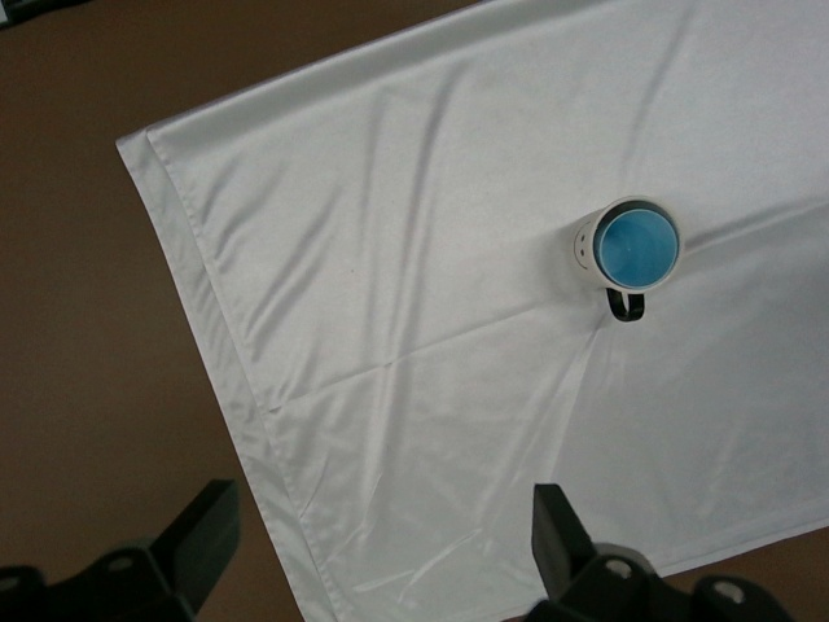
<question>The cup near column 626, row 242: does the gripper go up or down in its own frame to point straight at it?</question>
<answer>For pointing at the cup near column 626, row 242, the required vertical shift in gripper coordinates is up.</answer>
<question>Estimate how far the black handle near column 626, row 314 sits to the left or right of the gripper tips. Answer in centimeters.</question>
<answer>Roughly 23.4 centimeters to the right.</answer>
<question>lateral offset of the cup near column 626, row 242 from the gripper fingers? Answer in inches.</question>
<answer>About 8.6 inches to the right.</answer>
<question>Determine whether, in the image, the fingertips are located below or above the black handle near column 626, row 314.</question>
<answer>The fingertips appear below the black handle near column 626, row 314 in the image.</answer>
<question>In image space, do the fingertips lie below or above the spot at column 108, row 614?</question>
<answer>The fingertips appear above the spot at column 108, row 614 in the image.</answer>
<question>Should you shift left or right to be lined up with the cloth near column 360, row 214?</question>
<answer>Left for the cloth near column 360, row 214.</answer>
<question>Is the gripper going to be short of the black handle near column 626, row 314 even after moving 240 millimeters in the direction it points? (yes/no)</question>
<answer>yes</answer>
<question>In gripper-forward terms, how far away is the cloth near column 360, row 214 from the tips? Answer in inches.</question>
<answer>16.6 inches ahead.</answer>
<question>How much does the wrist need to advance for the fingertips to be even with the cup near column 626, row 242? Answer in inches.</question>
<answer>That'd be 13.7 inches.</answer>
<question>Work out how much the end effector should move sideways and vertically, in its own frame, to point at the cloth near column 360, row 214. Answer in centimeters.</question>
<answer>Go 5.6 centimeters to the left and 14.2 centimeters up.</answer>
